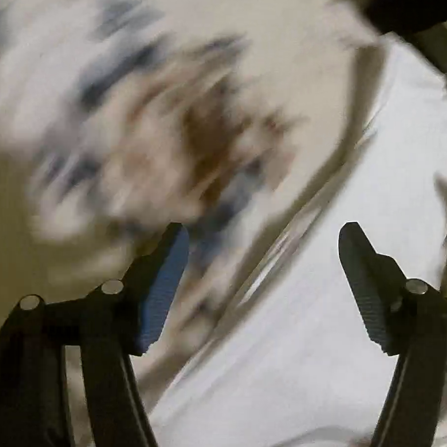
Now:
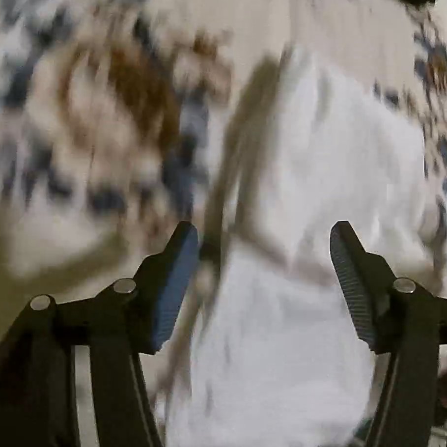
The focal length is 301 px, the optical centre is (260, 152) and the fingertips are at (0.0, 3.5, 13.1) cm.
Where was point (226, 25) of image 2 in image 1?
[300, 113]
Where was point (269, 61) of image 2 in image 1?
[331, 161]
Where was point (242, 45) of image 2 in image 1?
[310, 137]
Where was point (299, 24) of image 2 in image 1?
[369, 134]
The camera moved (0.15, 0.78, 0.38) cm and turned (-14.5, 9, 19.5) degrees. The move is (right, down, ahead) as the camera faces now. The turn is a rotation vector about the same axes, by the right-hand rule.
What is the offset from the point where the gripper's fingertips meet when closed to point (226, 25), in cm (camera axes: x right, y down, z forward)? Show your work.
Same point in image 1: (300, 113)
Lens distortion: too large to triangulate
Estimated depth ~ 22.4 cm
Right of the camera ~ -2.7 cm
Down from the camera ~ -10.1 cm
Offset = (right, down, depth) - fingertips = (-2.7, -10.1, 22.4) - (0.0, 3.5, 13.1) = (-2.7, -13.6, 9.3) cm
If I closed now, would that point be between the fingertips? no
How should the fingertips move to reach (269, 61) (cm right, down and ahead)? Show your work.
Same point in image 1: (331, 161)
Lens distortion: small
Corrected for the turn = (331, 161) rotated by (14.5, -9, -19.5) degrees = (271, 69)
Parallax in y = 69 - 61 = 8 px, too small to triangulate
Estimated depth ~ 23.8 cm
Right of the camera ~ 0.8 cm
Down from the camera ~ -7.4 cm
Offset = (right, down, depth) - fingertips = (0.8, -7.4, 23.8) - (0.0, 3.5, 13.1) = (0.8, -10.9, 10.7) cm
If I closed now, would that point be between the fingertips? no
